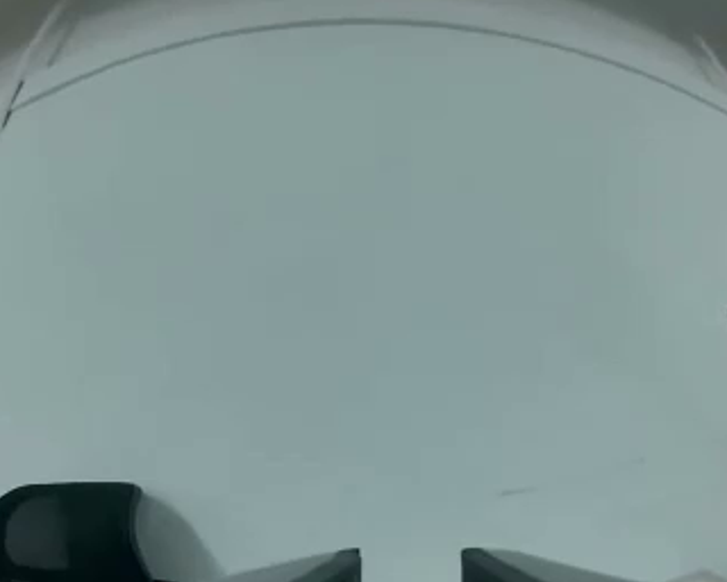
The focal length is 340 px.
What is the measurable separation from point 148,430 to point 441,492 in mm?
503

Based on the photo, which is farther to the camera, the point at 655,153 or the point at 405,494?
the point at 655,153

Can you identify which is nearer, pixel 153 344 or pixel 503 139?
pixel 153 344

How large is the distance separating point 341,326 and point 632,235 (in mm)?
648

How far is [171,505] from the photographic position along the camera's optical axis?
46.7 cm

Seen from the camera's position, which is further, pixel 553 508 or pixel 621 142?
pixel 621 142

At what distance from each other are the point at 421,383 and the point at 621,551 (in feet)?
1.690

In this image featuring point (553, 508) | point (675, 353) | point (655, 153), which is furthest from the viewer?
point (655, 153)

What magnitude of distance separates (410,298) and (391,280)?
0.044 meters

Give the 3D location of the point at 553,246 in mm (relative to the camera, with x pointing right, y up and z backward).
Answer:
(360, 99, -616)

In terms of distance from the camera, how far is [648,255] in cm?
61.7

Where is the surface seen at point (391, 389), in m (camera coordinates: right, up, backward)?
(0.044, -0.156, -0.529)

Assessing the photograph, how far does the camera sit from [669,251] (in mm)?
624

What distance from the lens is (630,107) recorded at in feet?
2.520

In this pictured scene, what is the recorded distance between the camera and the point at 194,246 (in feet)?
2.036

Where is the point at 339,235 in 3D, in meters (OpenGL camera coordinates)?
(-0.042, 0.098, -0.622)

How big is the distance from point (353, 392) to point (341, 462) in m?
0.114

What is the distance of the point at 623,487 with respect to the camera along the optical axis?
453mm

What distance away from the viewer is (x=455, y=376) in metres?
0.535

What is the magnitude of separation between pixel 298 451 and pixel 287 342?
0.177 m

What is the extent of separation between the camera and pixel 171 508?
0.466 meters

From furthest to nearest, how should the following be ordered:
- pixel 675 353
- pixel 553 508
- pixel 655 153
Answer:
pixel 655 153, pixel 675 353, pixel 553 508

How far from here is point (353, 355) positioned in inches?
21.63
